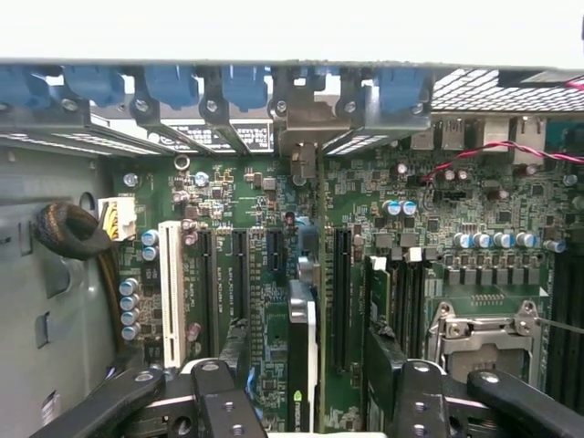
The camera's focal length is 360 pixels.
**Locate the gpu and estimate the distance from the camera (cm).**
(301, 365), 15.4 cm

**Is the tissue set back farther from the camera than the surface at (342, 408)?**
Not found.

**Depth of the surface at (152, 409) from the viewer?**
8.3 cm.

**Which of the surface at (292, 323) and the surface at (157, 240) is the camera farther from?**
The surface at (157, 240).

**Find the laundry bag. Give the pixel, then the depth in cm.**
No laundry bag visible.

